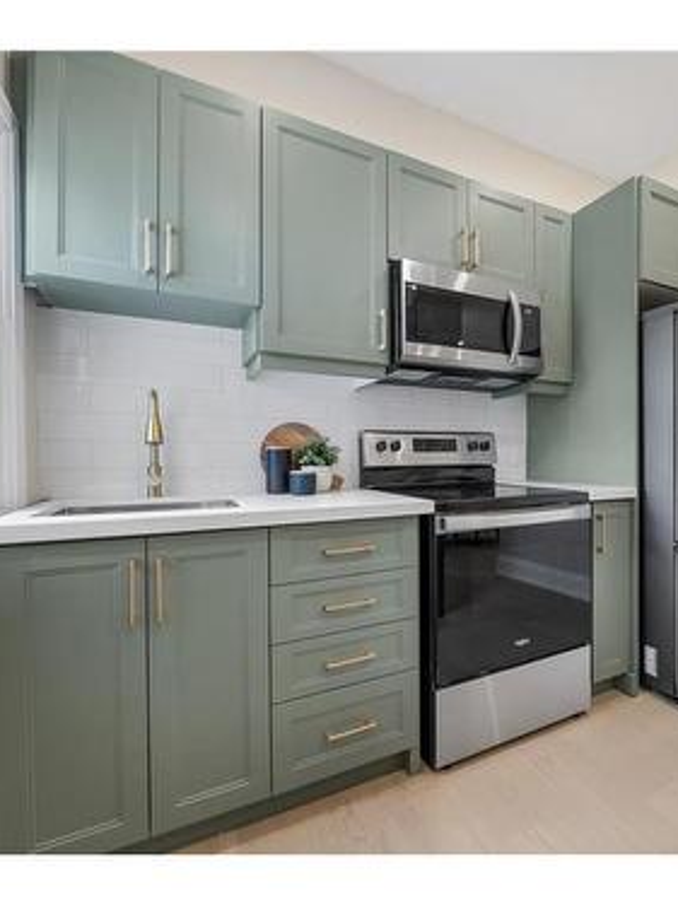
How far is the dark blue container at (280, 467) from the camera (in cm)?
176.3
